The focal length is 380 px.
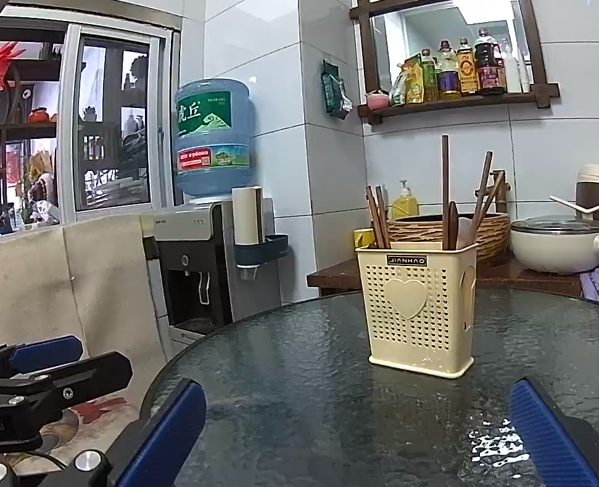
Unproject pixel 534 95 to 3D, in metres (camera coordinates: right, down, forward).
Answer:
(0.765, -0.520, 1.028)

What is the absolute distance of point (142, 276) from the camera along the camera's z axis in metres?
1.246

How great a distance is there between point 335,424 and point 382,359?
14.7 cm

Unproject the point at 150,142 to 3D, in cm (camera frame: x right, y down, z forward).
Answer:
(-56.2, -37.8, 131.0)

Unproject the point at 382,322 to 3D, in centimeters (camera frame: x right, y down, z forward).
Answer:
(10.4, 10.0, 46.4)

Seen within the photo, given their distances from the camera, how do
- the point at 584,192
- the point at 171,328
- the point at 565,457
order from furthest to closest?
the point at 171,328 > the point at 584,192 > the point at 565,457

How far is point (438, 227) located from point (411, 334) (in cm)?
57.9

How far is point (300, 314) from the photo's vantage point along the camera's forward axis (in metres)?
0.758

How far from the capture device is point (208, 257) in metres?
1.116

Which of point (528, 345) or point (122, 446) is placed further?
point (528, 345)

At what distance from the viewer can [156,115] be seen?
1319mm

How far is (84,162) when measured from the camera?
1139mm

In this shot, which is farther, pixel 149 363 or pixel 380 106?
pixel 380 106

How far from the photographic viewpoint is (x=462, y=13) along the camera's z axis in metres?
1.179

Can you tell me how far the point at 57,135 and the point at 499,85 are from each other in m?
1.446

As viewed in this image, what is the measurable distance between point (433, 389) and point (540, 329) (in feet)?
0.813

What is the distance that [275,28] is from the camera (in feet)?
3.969

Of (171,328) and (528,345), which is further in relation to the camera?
(171,328)

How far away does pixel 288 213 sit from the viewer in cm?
127.0

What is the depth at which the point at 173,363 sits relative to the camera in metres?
0.554

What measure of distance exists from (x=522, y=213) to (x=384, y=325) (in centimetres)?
100.1

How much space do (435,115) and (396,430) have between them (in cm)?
126.8

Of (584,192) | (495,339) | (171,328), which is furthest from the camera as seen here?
(171,328)
